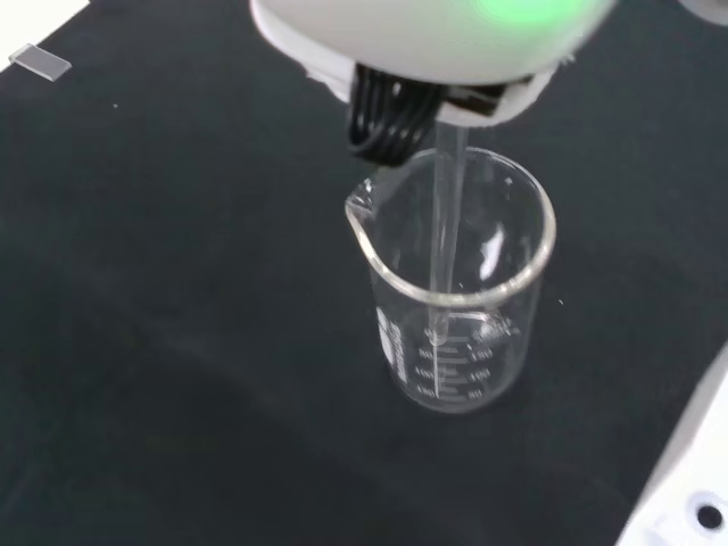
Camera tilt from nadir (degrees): 35
